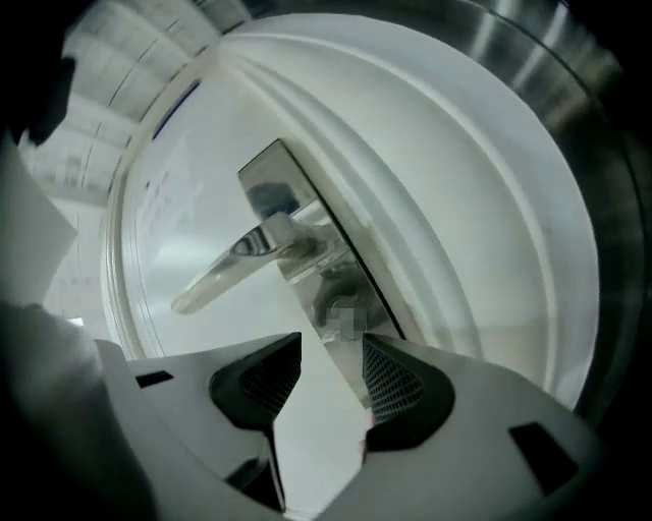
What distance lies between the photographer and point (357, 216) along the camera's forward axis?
0.13m

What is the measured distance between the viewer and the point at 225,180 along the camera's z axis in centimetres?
16.9

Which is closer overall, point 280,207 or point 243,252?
point 243,252

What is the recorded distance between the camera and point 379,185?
0.316 feet

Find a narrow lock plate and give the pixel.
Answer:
[305,254]

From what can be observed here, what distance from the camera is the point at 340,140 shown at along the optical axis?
0.10 meters

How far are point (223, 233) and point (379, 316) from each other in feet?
0.64

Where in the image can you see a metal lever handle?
(239, 266)

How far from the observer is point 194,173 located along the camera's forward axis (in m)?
0.19

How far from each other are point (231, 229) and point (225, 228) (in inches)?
0.46

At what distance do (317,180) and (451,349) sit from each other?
0.599 ft

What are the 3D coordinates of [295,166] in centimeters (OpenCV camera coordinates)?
(-3.1, -9.3, 13.8)

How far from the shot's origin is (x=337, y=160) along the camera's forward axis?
10.5 centimetres

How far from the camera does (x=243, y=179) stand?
6.26 inches

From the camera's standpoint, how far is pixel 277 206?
143 mm

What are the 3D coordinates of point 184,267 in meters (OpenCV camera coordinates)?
(-0.224, 0.012, 0.191)

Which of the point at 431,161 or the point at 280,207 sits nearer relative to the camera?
the point at 431,161

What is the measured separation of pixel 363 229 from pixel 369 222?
0.02 metres

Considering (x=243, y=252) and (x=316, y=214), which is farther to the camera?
(x=316, y=214)
